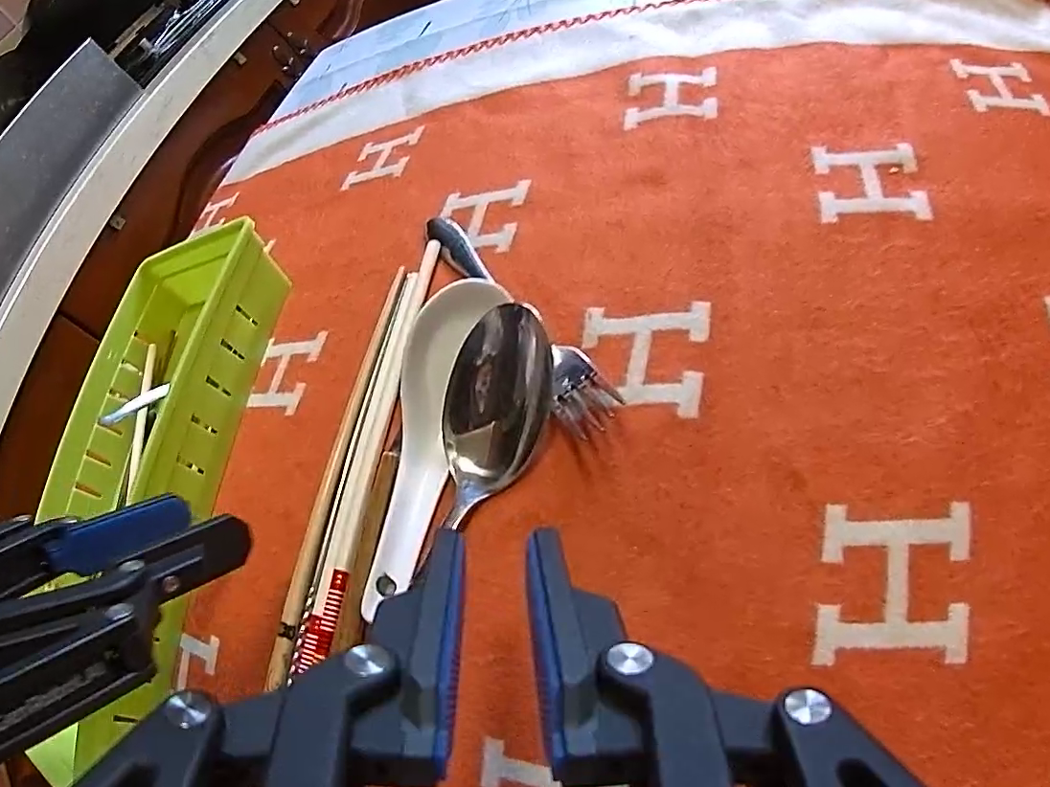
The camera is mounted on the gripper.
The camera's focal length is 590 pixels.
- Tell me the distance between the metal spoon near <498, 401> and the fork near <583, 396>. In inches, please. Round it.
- My estimate is 1 in.
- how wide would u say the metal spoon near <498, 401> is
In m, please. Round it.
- Close to 0.04 m.
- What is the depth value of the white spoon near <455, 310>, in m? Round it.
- That's 0.20 m.
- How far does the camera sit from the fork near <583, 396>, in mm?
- 196 mm from the camera.
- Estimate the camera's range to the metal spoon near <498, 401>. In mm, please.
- Its depth is about 189 mm.
